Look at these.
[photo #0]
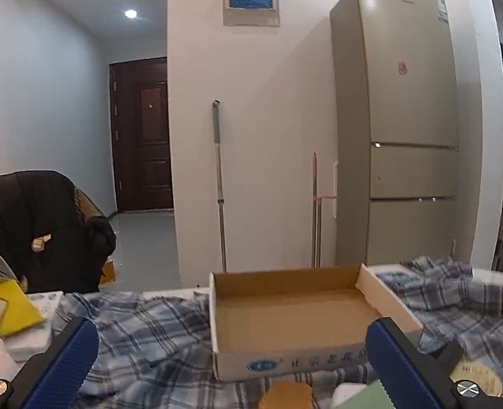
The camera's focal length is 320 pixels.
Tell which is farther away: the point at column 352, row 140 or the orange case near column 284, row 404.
The point at column 352, row 140
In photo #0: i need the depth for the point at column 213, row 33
About 1.63 m
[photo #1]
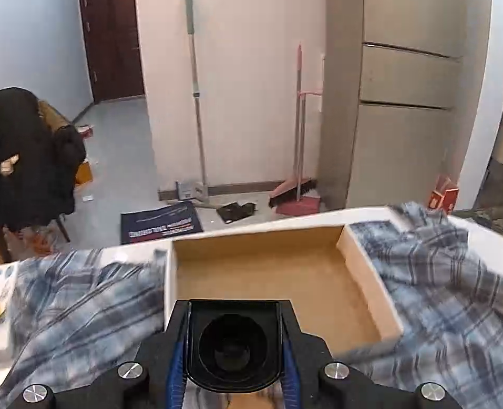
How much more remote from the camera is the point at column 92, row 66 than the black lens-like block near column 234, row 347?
About 3.51 m
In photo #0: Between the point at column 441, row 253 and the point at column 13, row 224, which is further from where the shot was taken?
The point at column 441, row 253
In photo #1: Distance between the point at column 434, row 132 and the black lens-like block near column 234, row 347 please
About 1.57 m
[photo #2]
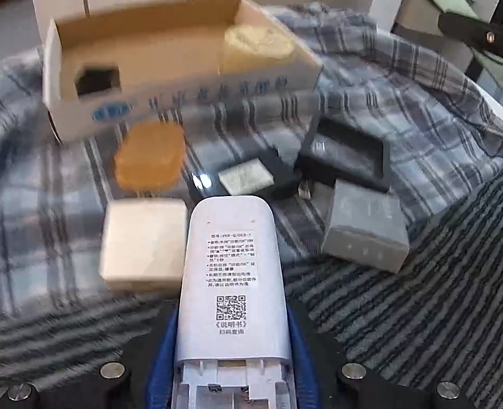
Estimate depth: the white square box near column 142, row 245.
About 0.16 m
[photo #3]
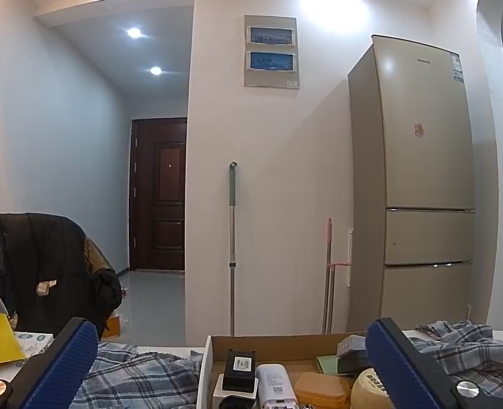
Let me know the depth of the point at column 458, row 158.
About 1.30 m
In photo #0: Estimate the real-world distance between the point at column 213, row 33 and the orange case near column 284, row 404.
About 1.81 m
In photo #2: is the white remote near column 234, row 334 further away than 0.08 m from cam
Yes
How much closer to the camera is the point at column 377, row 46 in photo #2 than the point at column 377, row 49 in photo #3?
0.94 m
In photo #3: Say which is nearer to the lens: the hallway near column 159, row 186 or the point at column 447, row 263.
The point at column 447, row 263
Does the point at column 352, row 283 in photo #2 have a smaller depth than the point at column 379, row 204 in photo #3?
Yes
